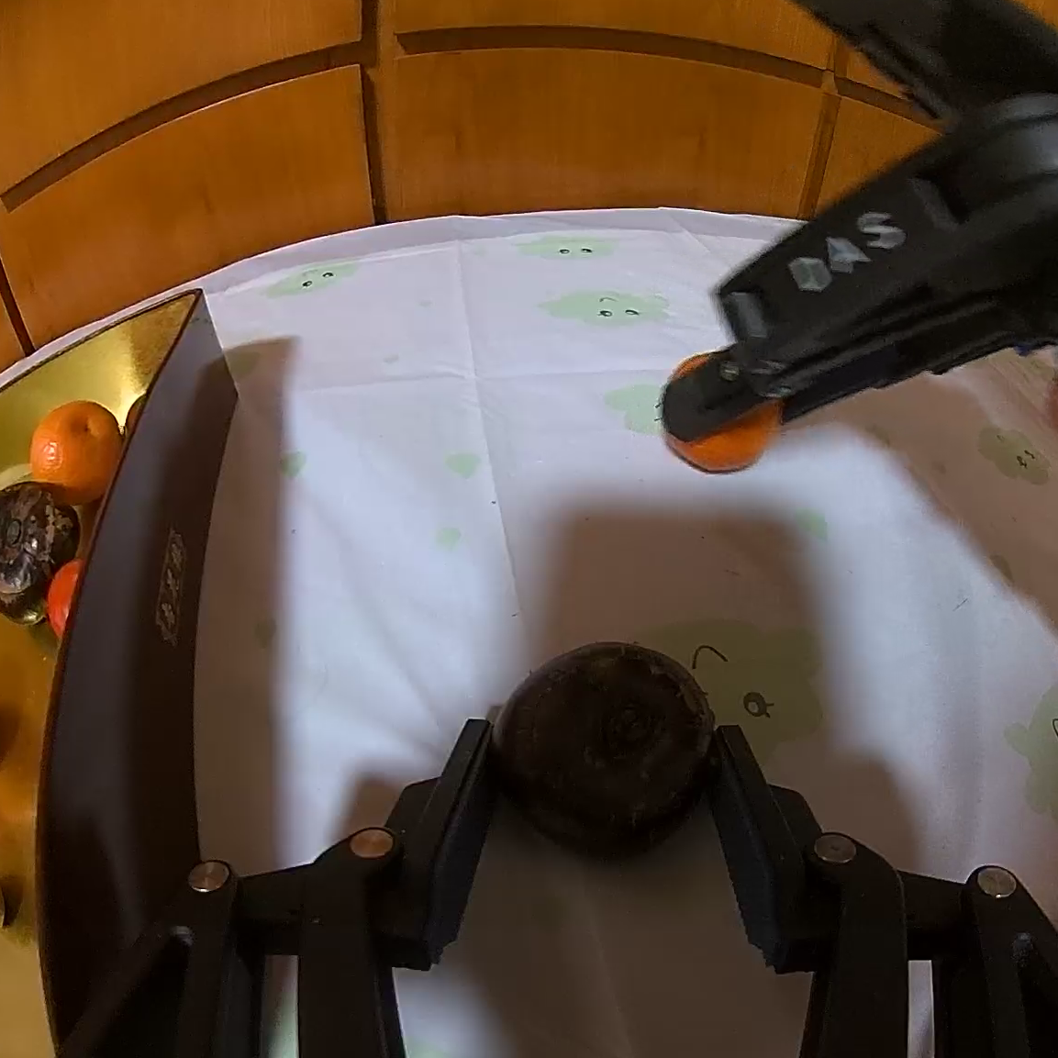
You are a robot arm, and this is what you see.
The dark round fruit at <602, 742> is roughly 43 mm across.
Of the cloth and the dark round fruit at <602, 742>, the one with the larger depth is the cloth.
